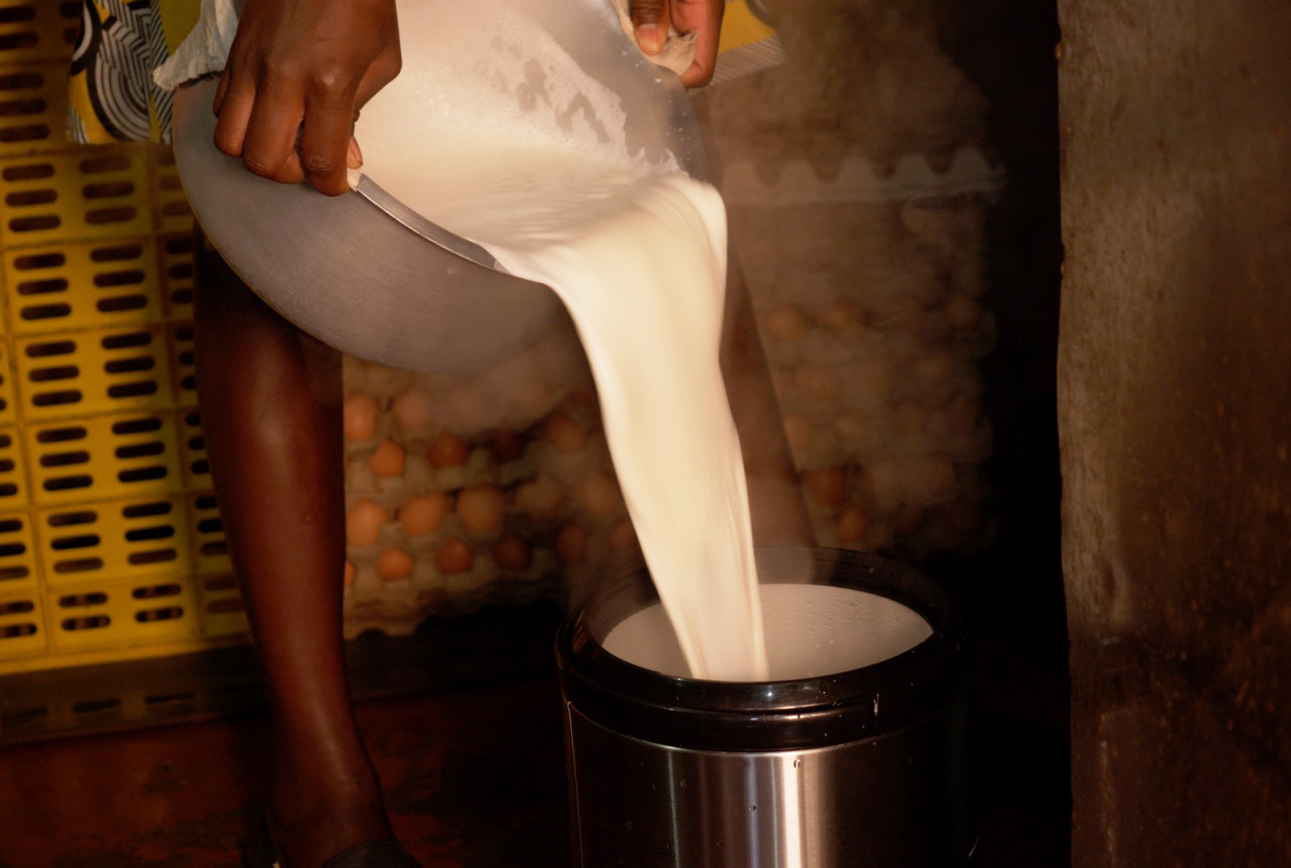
Prompt: If I drew a straight line from point (311, 214) to the black plastic rim on container at (770, 700), how long would it be?
[A] 43.2 centimeters
[B] 20.2 centimeters
[C] 9.4 centimeters
[D] 92.5 centimeters
Response: A

Prompt: How much distance separates the camera from the black plastic rim on container at (770, 700)?
[A] 122.0 centimeters
[B] 56.5 centimeters
Response: A

Prompt: Say the depth of point (320, 134).
[A] 222.9 centimeters
[B] 827.6 centimeters
[C] 115.7 centimeters
[D] 429.5 centimeters
Response: C

Prompt: From where this photo was taken, how far away is point (311, 214)?
[A] 84.1 centimeters
[B] 119.0 centimeters
[C] 59.4 centimeters
[D] 168.4 centimeters
Response: B

Prompt: I'd like the distance from the camera to point (1234, 54).
[A] 54.7 centimeters
[B] 115.1 centimeters
Response: B

Prompt: Report the depth value at point (1238, 616).
[A] 119.2 centimeters
[B] 518.6 centimeters
[C] 248.6 centimeters
Response: A

Prompt: Report the point-to-point distance between point (320, 134) and point (1238, 616).
[A] 96.2 centimeters
[B] 65.6 centimeters
Response: B

